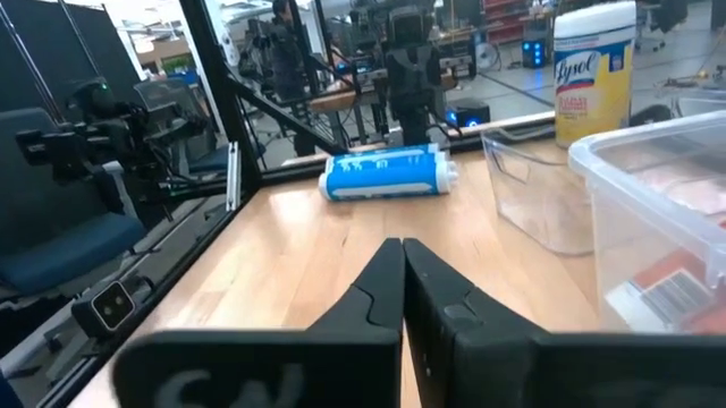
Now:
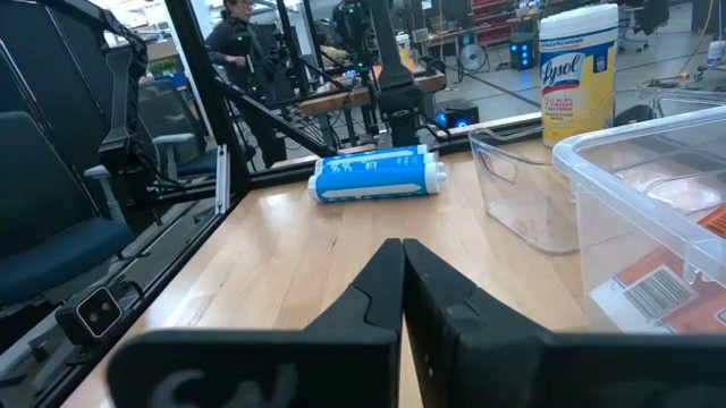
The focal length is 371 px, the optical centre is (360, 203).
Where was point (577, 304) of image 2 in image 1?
[592, 307]
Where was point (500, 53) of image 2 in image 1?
[512, 52]
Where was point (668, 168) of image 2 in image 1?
[686, 169]
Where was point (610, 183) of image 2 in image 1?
[627, 183]
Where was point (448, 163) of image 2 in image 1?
[459, 163]
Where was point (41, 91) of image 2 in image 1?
[57, 88]
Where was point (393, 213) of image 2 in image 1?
[403, 212]
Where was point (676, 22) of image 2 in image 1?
[695, 19]
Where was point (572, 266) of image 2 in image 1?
[586, 269]
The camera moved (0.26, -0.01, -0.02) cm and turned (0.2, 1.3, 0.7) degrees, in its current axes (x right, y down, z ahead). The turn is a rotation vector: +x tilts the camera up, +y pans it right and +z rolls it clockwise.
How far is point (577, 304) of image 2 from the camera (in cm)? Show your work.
Match in image 1: (592, 307)
Lens distortion: small
Corrected for the turn = (592, 307) rotated by (-0.2, -1.3, -0.7) degrees = (582, 304)
Disparity in x = 582 - 577 = 5 px, too small to triangulate
Depth by eye ≈ 31.4 cm
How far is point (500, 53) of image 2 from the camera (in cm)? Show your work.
Match in image 1: (512, 52)
Lens distortion: small
Corrected for the turn = (512, 52) rotated by (-0.2, -1.3, -0.7) degrees = (500, 53)
Disparity in x = 500 - 500 = 0 px, too small to triangulate
Depth by eye ≈ 457.4 cm
